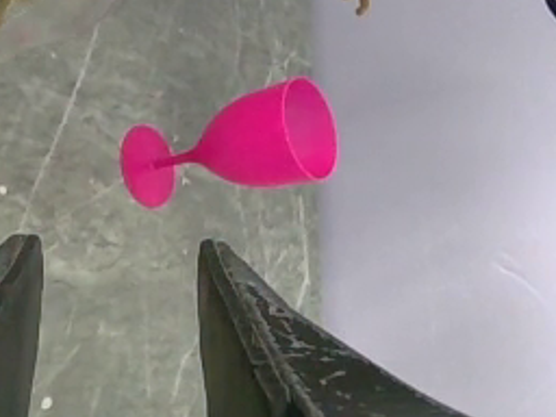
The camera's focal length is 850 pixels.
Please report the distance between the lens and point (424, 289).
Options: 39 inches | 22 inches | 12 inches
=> 39 inches
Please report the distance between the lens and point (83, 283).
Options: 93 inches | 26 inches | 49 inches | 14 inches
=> 26 inches
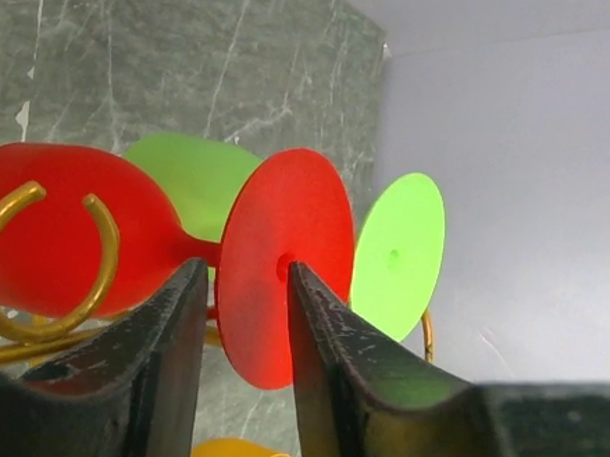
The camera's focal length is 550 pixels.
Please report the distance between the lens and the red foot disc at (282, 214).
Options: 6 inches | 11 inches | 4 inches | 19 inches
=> 6 inches
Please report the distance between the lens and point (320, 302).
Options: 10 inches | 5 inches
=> 5 inches
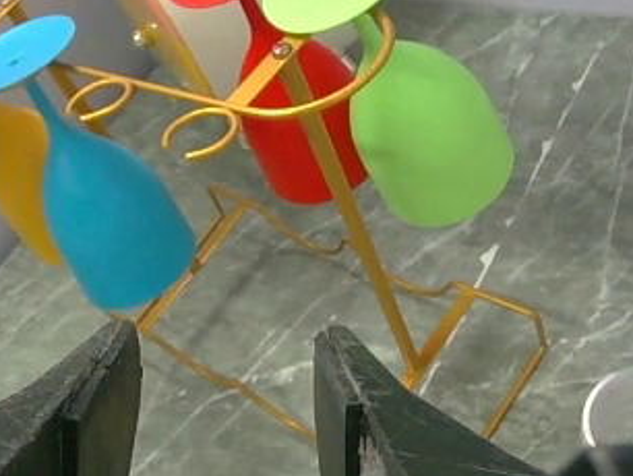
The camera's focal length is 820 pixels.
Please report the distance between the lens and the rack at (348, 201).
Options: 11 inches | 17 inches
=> 17 inches
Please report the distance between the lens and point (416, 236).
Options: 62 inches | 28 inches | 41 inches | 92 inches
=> 28 inches
